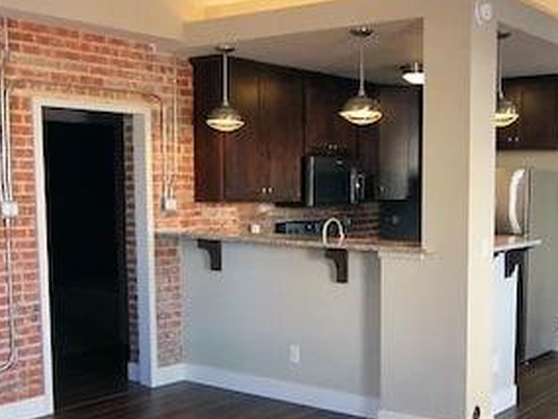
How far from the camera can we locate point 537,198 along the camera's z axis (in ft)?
20.2

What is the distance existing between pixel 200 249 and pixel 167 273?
323 millimetres

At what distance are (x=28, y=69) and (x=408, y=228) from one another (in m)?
4.00

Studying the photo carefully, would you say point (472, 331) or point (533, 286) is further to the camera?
point (533, 286)

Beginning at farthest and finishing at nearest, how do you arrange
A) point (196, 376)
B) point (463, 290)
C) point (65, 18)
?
point (196, 376), point (65, 18), point (463, 290)

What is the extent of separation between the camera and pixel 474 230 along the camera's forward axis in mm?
4157

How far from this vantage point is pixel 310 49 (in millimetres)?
5518

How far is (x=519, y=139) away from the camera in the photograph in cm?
663

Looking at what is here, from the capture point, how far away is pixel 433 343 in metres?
4.28

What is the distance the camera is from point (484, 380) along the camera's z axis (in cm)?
428

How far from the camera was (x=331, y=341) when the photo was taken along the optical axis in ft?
16.4

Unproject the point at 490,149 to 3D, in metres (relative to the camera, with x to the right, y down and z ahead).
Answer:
(1.19, -0.34, 4.22)

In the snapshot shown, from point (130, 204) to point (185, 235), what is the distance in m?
0.51

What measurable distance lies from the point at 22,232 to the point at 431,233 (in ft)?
8.52

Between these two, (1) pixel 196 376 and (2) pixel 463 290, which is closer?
(2) pixel 463 290

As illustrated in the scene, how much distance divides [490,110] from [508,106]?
114 cm

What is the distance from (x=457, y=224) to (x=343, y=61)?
7.50 feet

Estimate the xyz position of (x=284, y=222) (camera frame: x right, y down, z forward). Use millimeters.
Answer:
(65, 114, 6779)

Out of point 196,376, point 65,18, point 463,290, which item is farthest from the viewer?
point 196,376

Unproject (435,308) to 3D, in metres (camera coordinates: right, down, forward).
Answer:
(0.89, 0.56, 4.27)

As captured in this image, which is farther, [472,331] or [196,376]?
[196,376]

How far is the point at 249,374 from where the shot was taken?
552 cm

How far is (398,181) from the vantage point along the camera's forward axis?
7490 mm
